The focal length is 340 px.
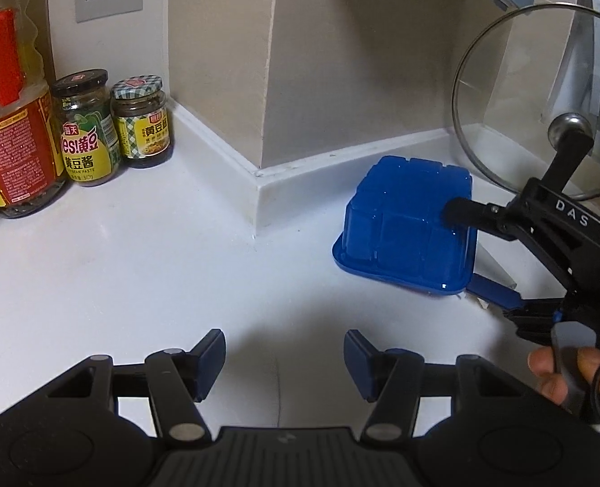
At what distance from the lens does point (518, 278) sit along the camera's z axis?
1.025 ft

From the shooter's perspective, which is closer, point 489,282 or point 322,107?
point 489,282

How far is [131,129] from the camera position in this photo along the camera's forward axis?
1.072 feet

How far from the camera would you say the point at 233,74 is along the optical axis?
10.03 inches

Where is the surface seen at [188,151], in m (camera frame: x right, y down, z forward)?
(-0.124, -0.105, 0.355)

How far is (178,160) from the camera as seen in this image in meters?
0.380

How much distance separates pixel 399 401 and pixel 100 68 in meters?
0.431

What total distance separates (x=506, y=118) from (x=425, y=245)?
42.0cm

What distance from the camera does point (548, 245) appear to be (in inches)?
6.30

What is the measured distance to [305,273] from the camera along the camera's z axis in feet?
0.910

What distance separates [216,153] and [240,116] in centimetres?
5.1

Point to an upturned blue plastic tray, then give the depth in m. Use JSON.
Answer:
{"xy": [408, 226], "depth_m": 0.241}

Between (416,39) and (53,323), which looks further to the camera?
(416,39)

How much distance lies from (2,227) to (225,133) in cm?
27.4

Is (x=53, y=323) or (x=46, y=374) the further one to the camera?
(x=53, y=323)

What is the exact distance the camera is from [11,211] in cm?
26.4

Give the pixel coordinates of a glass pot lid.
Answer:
(547, 118)

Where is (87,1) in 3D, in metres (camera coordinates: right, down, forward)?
(-0.231, -0.274, 0.244)

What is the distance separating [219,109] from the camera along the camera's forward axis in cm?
29.5
